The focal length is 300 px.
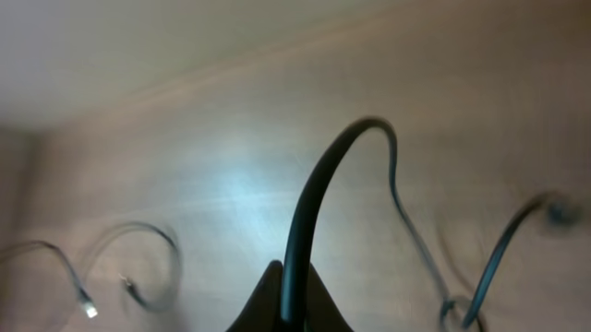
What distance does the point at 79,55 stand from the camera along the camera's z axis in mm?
512

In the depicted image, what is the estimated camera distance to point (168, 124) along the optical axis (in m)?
0.572

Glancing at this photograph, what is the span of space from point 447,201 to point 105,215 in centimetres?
63.0

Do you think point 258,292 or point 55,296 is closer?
point 258,292

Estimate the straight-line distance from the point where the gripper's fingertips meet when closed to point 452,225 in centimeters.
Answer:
27.2

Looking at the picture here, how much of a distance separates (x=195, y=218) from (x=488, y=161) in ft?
1.357

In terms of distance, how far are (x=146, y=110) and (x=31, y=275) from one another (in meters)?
0.512

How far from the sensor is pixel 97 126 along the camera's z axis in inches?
27.73

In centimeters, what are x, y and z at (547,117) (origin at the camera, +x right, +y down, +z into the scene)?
(24.7, -4.6, 28.7)

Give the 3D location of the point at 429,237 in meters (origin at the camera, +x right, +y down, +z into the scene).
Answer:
(0.146, 0.077, 0.317)

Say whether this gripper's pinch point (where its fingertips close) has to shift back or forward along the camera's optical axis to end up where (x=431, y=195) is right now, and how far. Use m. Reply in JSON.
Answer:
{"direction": "forward", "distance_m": 0.229}

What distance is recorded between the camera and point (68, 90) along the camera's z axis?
63.5 cm

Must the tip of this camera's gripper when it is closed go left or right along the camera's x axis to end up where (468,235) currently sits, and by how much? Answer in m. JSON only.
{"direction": "right", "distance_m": 0.178}

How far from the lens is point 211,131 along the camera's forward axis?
0.510m

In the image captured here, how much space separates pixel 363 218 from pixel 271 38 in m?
0.311

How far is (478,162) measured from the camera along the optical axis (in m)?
0.308

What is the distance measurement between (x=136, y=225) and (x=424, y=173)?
1.663 feet

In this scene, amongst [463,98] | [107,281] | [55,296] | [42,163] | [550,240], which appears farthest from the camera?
[42,163]

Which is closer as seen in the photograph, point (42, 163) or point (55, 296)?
point (55, 296)

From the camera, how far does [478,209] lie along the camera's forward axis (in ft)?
0.984

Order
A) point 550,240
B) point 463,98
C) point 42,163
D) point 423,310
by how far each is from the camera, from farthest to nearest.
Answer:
1. point 42,163
2. point 463,98
3. point 423,310
4. point 550,240

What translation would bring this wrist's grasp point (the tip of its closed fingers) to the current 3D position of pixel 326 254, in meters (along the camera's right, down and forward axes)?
(0.042, 0.075, 0.274)

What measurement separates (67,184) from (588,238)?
924 mm

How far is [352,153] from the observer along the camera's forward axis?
1.241ft

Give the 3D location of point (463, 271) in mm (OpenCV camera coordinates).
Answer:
(170, 106, 296)

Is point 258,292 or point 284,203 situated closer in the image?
point 258,292

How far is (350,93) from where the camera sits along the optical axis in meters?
0.396
